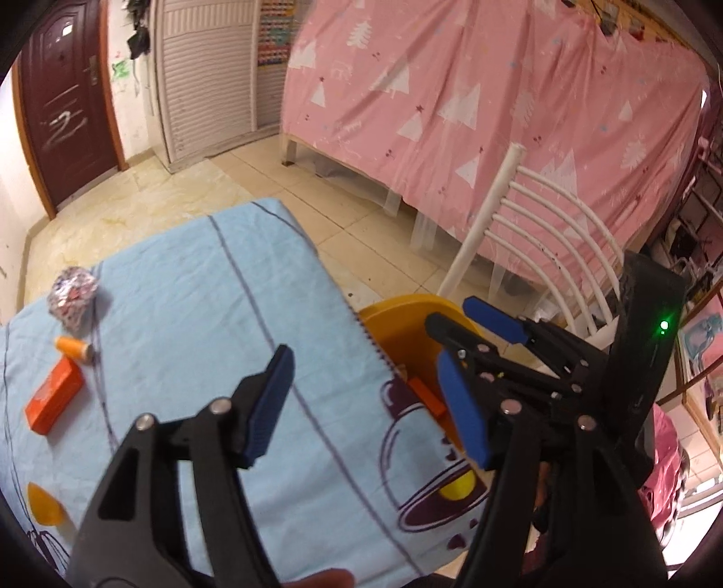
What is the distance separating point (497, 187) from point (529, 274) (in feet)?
2.661

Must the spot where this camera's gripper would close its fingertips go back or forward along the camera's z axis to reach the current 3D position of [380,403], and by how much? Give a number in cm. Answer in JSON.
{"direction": "forward", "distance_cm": 6.0}

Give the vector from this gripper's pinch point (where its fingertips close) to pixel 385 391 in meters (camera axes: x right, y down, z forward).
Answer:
(0.015, 0.044, 0.067)

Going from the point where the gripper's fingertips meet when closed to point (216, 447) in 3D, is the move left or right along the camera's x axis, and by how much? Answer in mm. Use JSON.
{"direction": "left", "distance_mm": 39}

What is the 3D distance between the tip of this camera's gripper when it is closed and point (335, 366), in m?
0.081

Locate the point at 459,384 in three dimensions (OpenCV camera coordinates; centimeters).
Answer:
(3.4, 3.6, 9.3)

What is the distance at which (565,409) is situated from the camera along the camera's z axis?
103mm

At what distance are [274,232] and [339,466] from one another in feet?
0.750

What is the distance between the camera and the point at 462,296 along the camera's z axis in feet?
4.200

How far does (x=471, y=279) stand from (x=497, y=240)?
36.13 inches

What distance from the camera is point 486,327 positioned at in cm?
20.4

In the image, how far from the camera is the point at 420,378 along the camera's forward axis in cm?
50.6

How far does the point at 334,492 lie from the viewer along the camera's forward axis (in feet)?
0.471

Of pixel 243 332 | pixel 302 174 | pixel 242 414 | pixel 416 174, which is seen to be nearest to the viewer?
pixel 242 414

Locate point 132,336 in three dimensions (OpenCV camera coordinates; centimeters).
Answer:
(-20.6, 4.5, 17.8)

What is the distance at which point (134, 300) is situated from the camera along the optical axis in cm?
19.8

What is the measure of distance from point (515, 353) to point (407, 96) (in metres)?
1.285

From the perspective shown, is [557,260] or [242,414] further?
[557,260]

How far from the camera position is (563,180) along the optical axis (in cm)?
90.3

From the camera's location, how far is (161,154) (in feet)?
4.956

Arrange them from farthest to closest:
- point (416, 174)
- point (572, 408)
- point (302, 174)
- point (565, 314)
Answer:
point (302, 174)
point (416, 174)
point (565, 314)
point (572, 408)

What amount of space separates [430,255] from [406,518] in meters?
1.318

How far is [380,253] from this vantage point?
1.367 m

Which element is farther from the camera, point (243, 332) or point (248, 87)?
point (248, 87)

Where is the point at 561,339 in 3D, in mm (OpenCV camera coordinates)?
(151, 41, 175)

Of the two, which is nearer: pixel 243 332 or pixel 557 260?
pixel 243 332

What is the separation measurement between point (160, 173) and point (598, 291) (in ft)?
8.003
